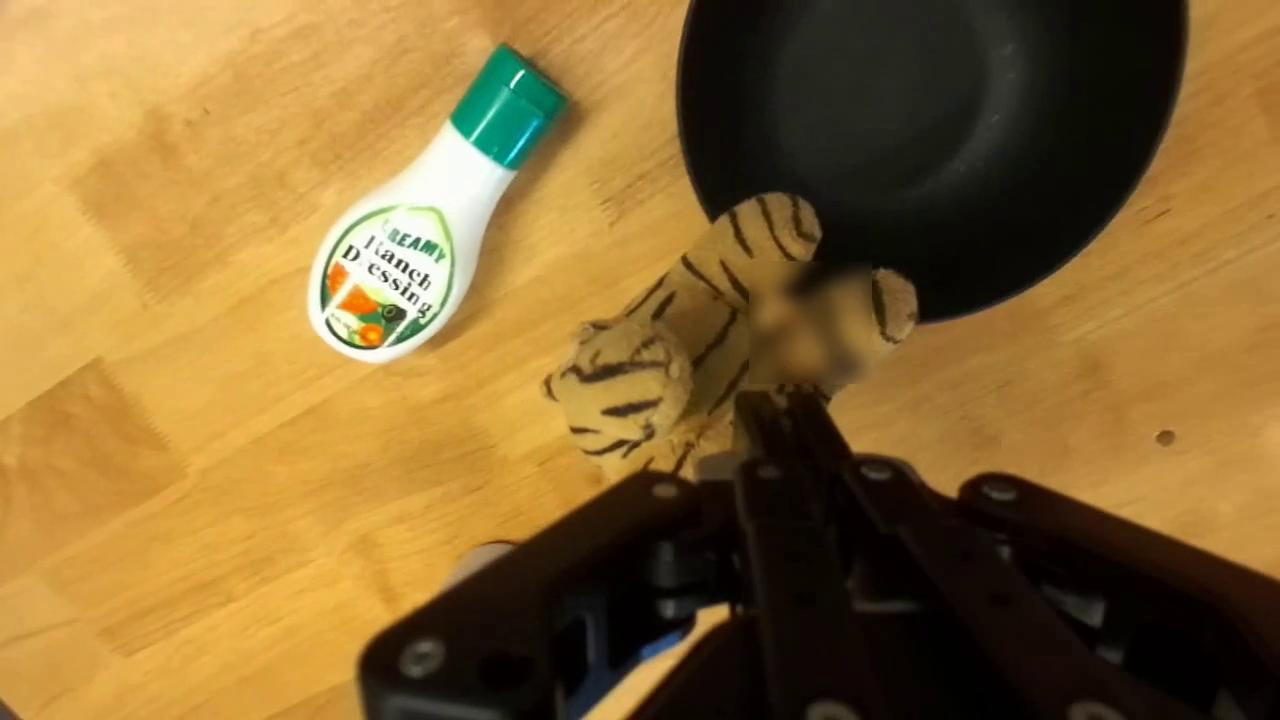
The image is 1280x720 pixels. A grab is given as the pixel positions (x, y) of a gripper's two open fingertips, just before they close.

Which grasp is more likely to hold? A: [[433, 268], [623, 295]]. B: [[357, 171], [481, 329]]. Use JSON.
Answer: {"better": "B", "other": "finger_hits_object"}

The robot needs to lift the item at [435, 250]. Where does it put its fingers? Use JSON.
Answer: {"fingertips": [[349, 153], [528, 252]]}

